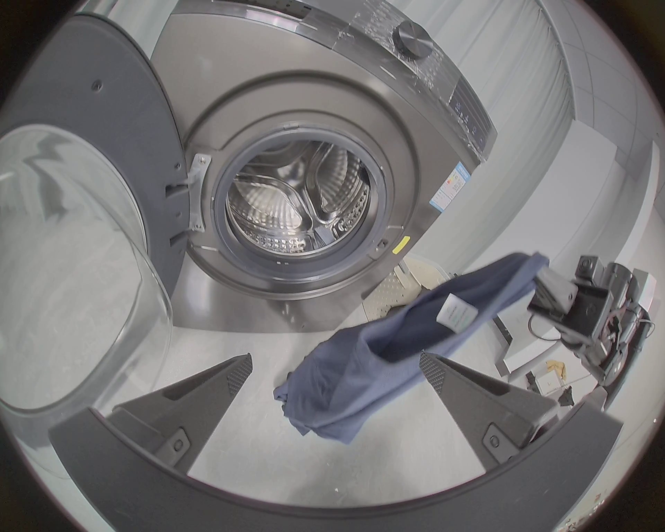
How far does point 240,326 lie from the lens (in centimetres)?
50.0

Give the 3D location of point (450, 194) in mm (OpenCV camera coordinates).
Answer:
(265, -159, 346)

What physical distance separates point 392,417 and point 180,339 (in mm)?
802

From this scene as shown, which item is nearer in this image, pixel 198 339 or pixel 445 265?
pixel 198 339

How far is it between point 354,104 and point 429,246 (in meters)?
1.511

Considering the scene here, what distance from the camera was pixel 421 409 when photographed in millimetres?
618

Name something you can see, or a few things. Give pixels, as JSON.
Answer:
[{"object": "round door", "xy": [70, 263]}, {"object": "shirt", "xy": [388, 338]}]

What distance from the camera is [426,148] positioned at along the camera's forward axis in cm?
25.8

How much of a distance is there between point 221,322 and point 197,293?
0.491ft

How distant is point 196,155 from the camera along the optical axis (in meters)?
0.187

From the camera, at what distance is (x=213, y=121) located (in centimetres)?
16.6

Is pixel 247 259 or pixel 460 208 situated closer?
pixel 247 259

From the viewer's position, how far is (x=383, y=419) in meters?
0.533

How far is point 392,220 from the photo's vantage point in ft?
1.230

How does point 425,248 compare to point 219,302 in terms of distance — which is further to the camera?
point 425,248

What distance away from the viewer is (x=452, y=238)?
147.8 centimetres

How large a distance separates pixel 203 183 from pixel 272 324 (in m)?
0.437

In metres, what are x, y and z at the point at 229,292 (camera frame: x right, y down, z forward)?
(-0.238, 0.063, 0.380)
